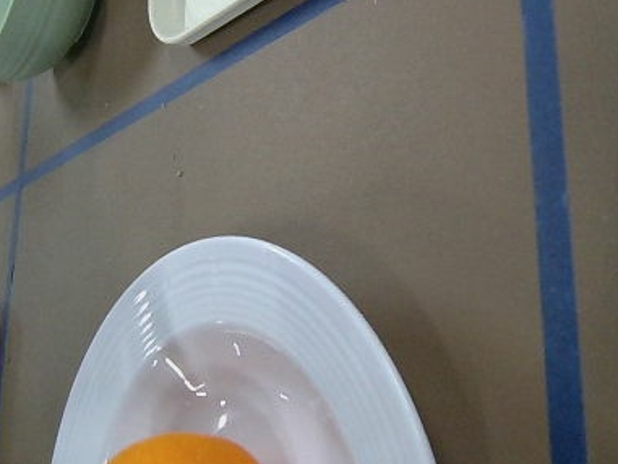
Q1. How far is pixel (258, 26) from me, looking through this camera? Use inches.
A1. Pixel (258, 26) lies at roughly 12.8 in from the camera.

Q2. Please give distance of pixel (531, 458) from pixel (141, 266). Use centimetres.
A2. The actual distance between pixel (531, 458) and pixel (141, 266) is close to 22.7 cm.

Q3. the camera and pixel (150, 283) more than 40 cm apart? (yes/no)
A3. No.

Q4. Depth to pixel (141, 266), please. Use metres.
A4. The range from the camera to pixel (141, 266) is 0.368 m.

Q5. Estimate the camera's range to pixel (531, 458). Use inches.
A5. From where the picture was taken, pixel (531, 458) is about 7.7 in away.

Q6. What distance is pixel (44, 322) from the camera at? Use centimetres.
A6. From the viewpoint of this photo, pixel (44, 322) is 44.5 cm away.

